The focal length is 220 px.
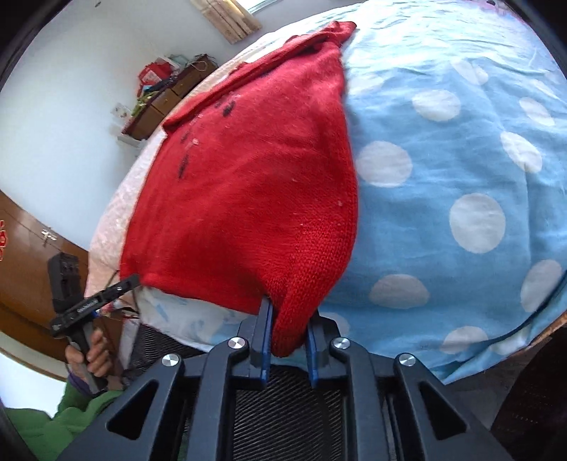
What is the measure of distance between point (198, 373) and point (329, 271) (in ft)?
0.210

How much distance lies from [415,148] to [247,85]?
0.257 metres

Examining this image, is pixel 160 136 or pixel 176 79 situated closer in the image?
pixel 160 136

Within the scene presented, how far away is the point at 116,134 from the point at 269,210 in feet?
7.790

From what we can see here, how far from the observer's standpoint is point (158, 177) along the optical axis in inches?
10.80

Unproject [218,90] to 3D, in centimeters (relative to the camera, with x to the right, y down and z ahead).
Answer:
(-11.1, -25.2, 28.2)

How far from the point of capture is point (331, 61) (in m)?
0.157

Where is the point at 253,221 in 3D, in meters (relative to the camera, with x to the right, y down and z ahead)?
(-0.018, -0.012, 0.120)

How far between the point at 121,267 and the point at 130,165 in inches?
80.03

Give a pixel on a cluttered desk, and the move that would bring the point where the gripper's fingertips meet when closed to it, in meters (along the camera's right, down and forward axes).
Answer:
[167, 99], offset (-1.050, -1.305, 1.262)

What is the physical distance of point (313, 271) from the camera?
8.8 centimetres

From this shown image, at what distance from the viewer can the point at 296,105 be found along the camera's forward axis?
0.481 feet

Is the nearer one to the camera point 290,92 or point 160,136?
point 290,92

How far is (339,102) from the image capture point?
12.1 cm

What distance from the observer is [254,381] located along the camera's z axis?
0.204 feet

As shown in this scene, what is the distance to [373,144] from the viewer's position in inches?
4.20

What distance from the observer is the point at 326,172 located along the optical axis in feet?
0.352

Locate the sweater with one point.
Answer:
(255, 184)

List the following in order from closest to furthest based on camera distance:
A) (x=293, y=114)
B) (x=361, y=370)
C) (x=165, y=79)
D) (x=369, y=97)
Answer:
(x=361, y=370) → (x=369, y=97) → (x=293, y=114) → (x=165, y=79)
